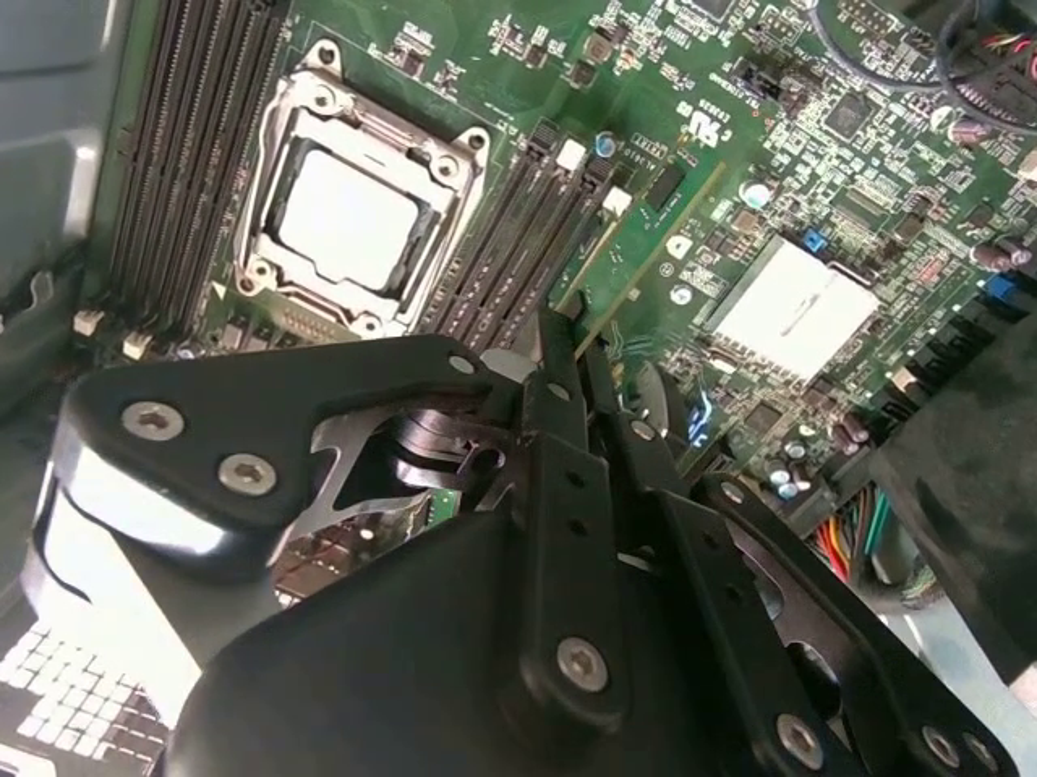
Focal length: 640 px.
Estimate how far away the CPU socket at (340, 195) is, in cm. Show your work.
Actual size ≈ 7.6 cm
Opposite edges: (260, 153), (449, 253)
Size in the image = sqrt((449 - 260)^2 + (253 - 153)^2) = 214 px
Distance from the camera = focal length * actual size / size in the image = 640 * 7.6 / 214 = 22.7 cm
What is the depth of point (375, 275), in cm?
24.3
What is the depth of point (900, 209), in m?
0.222
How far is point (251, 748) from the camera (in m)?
0.052
